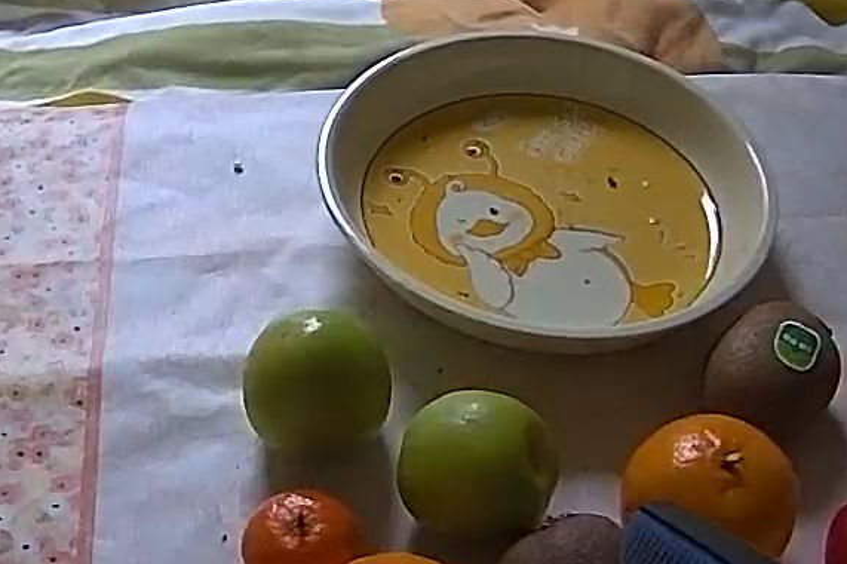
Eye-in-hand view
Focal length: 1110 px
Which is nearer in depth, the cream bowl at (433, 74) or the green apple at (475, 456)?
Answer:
The green apple
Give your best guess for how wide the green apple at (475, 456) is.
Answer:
53 millimetres
